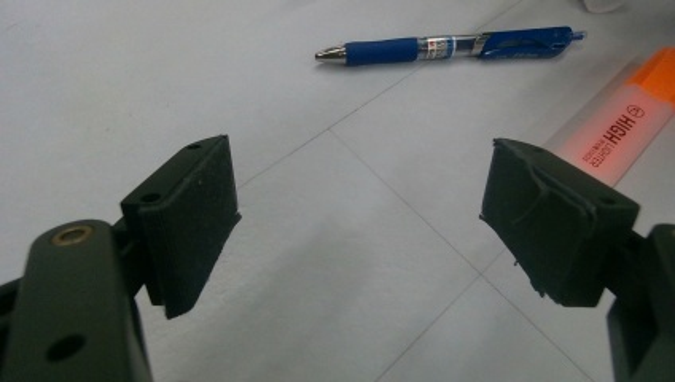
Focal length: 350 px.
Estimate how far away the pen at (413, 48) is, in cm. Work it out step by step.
Physical size ≈ 13.6 cm
Opposite edges: (318, 52), (570, 42)
Size in the image = √((570 - 318)² + (52 - 42)²) = 252 px
Distance from the camera = focal length · physical size / size in the image = 350 · 13.6 / 252 = 18.9 cm
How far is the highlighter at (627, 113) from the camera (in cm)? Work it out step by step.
Physical size ≈ 2.6 cm
Opposite edges: (609, 95), (652, 138)
Size in the image = √((652 - 609)² + (138 - 95)²) = 61 px
Distance from the camera = focal length · physical size / size in the image = 350 · 2.6 / 61 = 14.9 cm
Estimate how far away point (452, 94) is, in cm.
17.8
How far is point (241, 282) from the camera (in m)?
0.132
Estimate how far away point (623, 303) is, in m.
0.066
